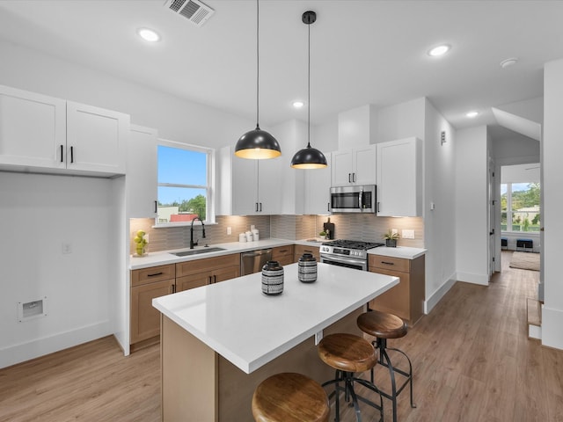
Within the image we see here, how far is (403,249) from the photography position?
3.74 metres

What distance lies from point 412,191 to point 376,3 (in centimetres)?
220

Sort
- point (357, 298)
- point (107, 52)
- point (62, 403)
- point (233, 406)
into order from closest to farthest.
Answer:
1. point (233, 406)
2. point (357, 298)
3. point (62, 403)
4. point (107, 52)

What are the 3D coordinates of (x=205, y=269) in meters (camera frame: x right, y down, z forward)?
(-0.94, 0.72, 3.34)

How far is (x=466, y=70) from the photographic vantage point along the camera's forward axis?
297 centimetres

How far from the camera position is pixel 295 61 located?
2791 mm

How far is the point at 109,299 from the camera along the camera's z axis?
3145mm

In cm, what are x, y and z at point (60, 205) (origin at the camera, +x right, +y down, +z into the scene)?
(-229, -6, 280)

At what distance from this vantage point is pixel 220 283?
210cm

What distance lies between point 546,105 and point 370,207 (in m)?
2.11

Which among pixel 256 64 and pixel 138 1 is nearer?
pixel 138 1

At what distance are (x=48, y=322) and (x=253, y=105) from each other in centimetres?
355

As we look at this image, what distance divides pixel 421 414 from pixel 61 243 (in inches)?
142

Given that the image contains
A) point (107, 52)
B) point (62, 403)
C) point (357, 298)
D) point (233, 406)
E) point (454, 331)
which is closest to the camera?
point (233, 406)

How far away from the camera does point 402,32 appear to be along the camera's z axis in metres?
2.32

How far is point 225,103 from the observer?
391 cm

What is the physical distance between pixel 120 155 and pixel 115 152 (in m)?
0.05

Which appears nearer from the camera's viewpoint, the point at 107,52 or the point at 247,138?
the point at 247,138

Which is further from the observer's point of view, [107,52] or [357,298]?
[107,52]

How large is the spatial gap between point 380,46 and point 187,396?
313 centimetres

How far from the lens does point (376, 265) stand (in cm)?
354

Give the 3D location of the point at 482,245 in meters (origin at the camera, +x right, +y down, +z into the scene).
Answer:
(3.72, 0.64, 5.02)

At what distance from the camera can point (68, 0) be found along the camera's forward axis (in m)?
1.97
